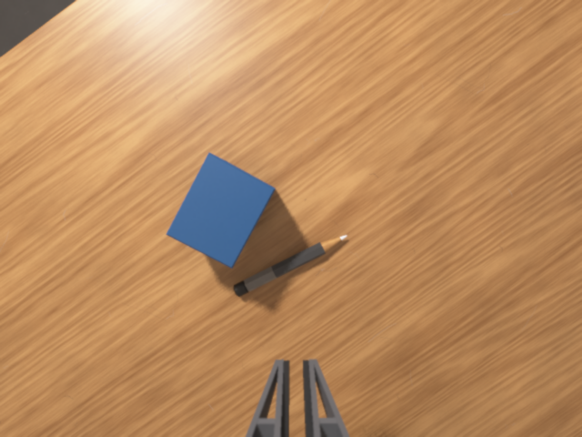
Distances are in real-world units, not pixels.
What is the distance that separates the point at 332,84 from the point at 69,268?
0.721ft

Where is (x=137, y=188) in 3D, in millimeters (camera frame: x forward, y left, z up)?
(221, 104, 20)

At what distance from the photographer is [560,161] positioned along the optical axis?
9.28 inches

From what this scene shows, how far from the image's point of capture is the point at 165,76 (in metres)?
0.214

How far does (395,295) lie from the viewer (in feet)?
0.786

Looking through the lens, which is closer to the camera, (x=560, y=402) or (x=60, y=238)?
(x=60, y=238)

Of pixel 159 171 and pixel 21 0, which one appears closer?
pixel 159 171

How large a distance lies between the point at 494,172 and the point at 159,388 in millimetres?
288

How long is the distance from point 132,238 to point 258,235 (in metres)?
0.087

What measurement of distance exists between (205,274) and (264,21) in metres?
0.175

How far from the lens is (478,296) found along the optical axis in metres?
0.243

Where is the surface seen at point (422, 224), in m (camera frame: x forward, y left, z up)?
(0.235, -0.095, -0.004)

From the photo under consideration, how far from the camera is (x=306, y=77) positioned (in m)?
0.219

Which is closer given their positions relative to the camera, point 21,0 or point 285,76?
point 285,76

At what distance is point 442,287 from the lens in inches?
9.48

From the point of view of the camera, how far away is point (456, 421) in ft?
0.831

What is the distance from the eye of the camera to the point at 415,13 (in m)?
0.219

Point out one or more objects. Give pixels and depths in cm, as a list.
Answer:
- block (220, 210): 17.6 cm
- pencil (285, 266): 22.3 cm
